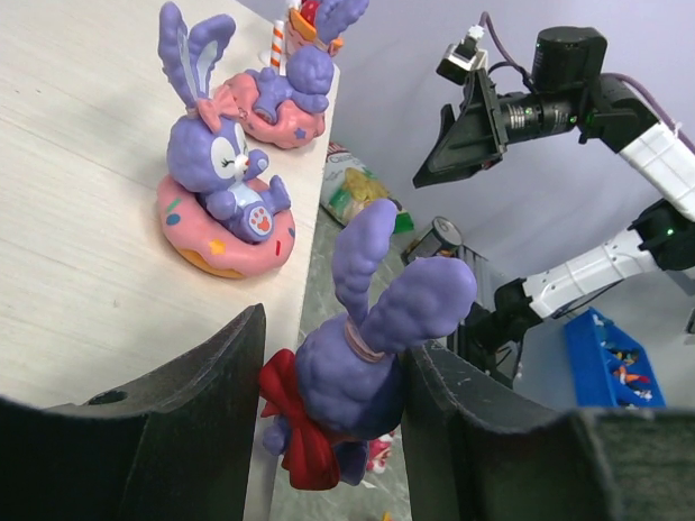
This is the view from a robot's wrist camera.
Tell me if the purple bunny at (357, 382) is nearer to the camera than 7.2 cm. no
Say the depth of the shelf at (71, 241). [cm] 16.0 cm.
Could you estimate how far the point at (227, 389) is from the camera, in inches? 3.9 in or so.
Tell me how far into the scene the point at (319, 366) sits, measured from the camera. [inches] The camera is 4.7 in from the point at (319, 366).
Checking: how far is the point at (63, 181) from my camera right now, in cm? 17.4 cm or so.
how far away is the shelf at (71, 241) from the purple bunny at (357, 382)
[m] Around 0.119 m.
